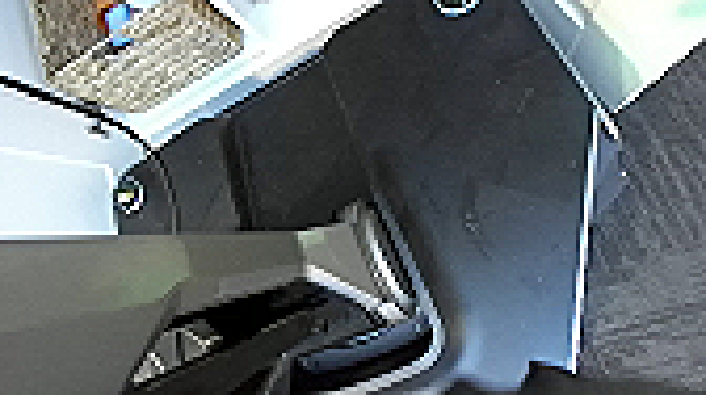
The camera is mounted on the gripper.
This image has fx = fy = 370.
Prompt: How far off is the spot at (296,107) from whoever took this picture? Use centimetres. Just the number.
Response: 54.1

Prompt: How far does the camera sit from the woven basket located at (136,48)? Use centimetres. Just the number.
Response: 64.6

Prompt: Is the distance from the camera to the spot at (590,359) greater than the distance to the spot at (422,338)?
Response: Yes

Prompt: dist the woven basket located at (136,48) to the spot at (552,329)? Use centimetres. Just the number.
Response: 74.7

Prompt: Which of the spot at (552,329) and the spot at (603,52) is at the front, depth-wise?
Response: spot at (552,329)

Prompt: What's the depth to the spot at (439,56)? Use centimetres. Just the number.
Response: 42.5

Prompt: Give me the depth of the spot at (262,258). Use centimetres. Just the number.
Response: 20.6

